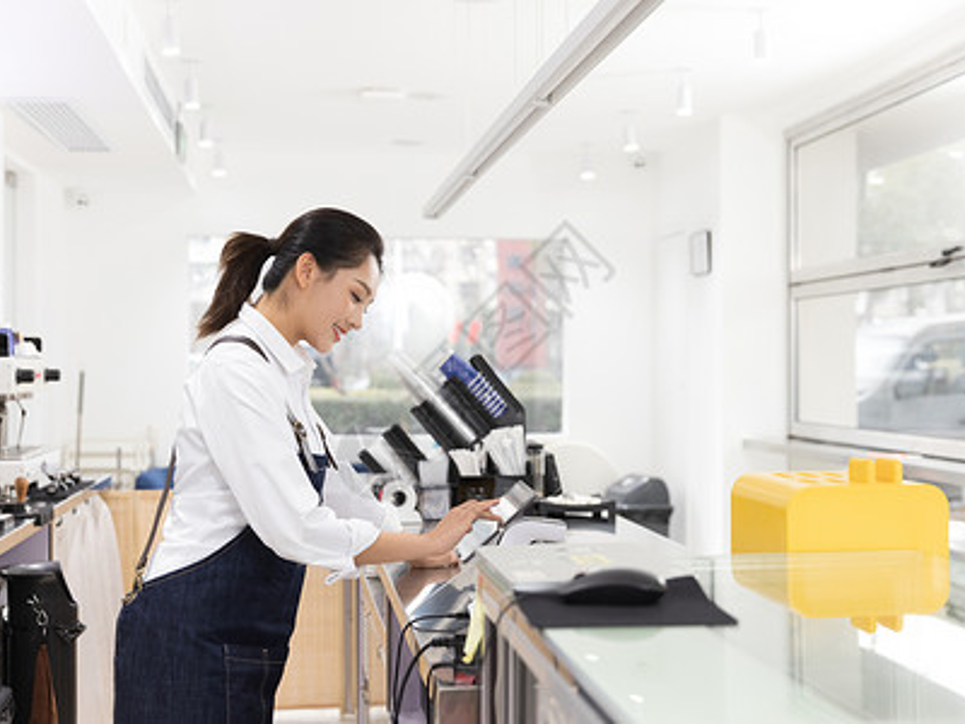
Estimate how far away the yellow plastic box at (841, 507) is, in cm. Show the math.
Endpoints: (730, 505), (948, 507)
Physical span: about 31.7 cm
Span in pixels = sqrt((948 - 730)^2 + (507 - 505)^2) = 218 px
Focal length: about 1090 px
Distance from the camera = focal length * physical span / span in pixels = 1090 * 31.7 / 218 = 158.5 cm
